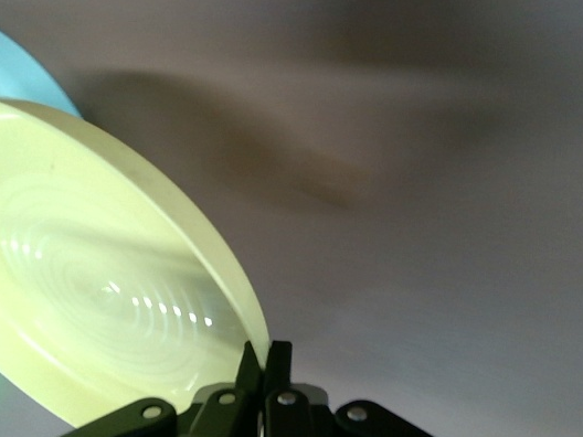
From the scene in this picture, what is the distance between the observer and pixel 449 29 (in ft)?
0.50

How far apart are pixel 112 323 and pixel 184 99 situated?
0.11m

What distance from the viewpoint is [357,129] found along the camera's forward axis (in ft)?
0.60

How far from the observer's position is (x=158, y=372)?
19.5 cm

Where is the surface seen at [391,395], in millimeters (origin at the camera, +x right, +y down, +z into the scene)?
(62, 109, 264)

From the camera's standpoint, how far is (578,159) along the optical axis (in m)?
0.16

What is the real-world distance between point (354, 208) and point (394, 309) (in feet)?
0.21

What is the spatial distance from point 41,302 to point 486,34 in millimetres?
216

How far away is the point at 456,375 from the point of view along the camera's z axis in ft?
0.78

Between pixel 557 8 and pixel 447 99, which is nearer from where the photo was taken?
pixel 557 8

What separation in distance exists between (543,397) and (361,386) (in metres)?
0.10

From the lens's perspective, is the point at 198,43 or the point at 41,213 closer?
the point at 41,213

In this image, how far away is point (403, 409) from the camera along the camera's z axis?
0.27 m

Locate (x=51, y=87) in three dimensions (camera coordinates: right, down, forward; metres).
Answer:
(-0.127, -0.069, 0.225)

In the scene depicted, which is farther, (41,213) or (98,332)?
(98,332)

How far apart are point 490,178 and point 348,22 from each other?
0.09 metres

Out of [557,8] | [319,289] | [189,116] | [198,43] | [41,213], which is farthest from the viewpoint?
[319,289]

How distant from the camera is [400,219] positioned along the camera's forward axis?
0.653ft

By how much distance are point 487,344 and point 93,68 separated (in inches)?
9.70

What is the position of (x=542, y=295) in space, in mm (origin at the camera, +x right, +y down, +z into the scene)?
(116, 35, 194)

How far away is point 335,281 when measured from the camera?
0.762 feet

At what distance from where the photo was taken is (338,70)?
0.571ft

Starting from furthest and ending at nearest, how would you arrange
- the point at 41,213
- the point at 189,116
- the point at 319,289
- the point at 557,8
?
the point at 319,289, the point at 189,116, the point at 41,213, the point at 557,8
